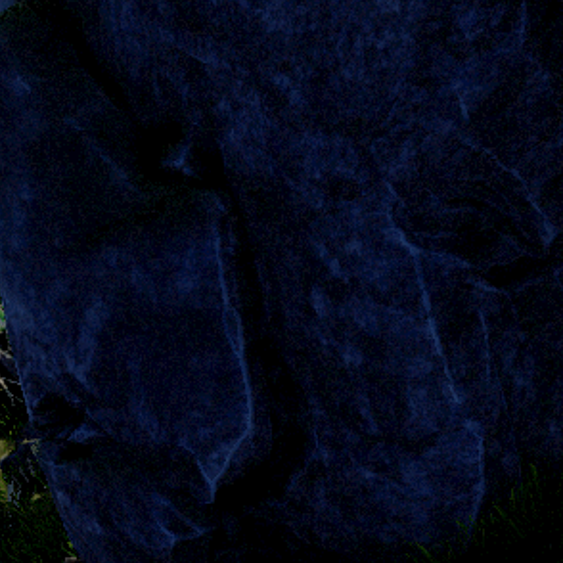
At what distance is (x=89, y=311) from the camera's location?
21.2 feet

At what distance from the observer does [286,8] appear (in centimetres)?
532

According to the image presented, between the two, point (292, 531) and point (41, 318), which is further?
point (41, 318)

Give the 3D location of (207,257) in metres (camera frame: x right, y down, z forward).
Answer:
(-0.63, -0.16, 5.88)

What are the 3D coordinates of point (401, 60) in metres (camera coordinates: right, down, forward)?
(0.94, -1.61, 4.90)

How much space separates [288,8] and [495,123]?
1.86 meters

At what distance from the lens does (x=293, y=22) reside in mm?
5302

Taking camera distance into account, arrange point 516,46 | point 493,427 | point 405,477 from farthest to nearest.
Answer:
point 405,477, point 493,427, point 516,46

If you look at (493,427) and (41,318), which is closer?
(493,427)

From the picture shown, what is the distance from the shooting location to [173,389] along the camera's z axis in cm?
596

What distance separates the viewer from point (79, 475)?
6.84 meters

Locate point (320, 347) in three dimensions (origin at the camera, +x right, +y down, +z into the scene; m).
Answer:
(0.36, 0.61, 5.49)

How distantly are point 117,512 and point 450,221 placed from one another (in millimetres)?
4570

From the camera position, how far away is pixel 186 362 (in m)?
5.92

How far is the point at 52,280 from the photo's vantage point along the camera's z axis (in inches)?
263

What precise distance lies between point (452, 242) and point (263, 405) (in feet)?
7.44

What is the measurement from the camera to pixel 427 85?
15.8 feet

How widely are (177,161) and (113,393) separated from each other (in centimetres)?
229

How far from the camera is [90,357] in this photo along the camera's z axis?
6416 millimetres

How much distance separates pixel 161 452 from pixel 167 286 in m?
1.61

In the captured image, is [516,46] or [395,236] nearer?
[516,46]

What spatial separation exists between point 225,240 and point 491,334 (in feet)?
8.29

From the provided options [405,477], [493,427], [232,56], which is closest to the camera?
[493,427]
